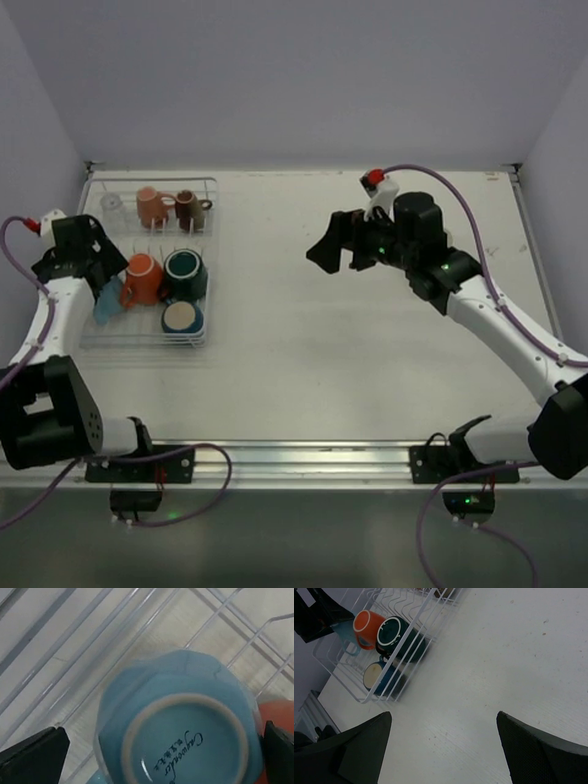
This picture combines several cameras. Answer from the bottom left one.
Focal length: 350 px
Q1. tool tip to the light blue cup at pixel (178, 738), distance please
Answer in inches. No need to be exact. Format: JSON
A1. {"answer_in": 1}

